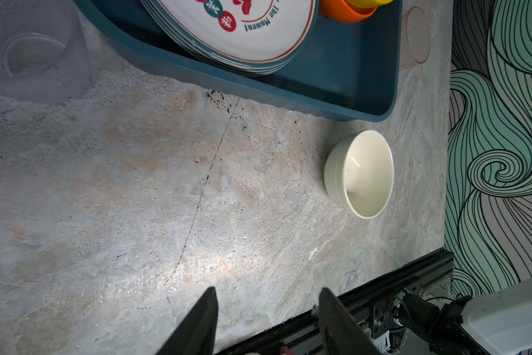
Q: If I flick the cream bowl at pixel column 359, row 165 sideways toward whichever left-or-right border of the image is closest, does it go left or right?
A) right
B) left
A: A
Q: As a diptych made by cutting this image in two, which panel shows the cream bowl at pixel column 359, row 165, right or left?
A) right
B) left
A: A
